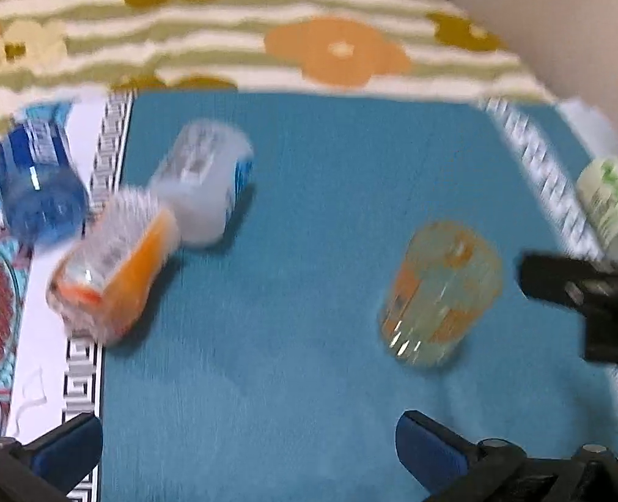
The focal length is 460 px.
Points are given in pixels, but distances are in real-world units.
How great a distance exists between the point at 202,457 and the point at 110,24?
94.9cm

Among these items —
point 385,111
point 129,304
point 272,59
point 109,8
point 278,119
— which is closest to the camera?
point 129,304

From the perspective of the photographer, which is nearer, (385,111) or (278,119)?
(278,119)

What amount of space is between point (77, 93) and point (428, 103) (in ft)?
1.95

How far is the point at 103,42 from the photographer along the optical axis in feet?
2.67

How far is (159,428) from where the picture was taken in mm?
246

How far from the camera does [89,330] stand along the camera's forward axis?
251mm

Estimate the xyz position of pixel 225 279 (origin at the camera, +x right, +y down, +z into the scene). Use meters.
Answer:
(-0.058, 0.020, 0.313)

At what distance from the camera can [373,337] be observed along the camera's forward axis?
306mm

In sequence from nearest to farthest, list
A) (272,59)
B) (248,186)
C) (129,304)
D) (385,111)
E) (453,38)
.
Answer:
(129,304), (248,186), (385,111), (272,59), (453,38)

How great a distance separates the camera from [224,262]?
0.32 metres

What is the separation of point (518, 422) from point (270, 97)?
1.207ft

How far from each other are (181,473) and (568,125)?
59.8 centimetres

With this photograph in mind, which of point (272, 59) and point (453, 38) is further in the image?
point (453, 38)

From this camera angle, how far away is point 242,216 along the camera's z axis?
34.8 centimetres

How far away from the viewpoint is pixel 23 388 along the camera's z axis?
242mm

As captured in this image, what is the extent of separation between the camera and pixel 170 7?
2.925 feet

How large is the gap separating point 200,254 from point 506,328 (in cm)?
23.8

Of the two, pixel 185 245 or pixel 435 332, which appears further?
pixel 185 245

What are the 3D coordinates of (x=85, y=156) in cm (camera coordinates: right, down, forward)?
(-19.3, -8.9, 36.4)

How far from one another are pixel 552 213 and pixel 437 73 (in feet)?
1.81

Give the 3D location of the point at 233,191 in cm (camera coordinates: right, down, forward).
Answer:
(-5.0, -4.1, 30.5)

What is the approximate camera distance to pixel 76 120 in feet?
1.28
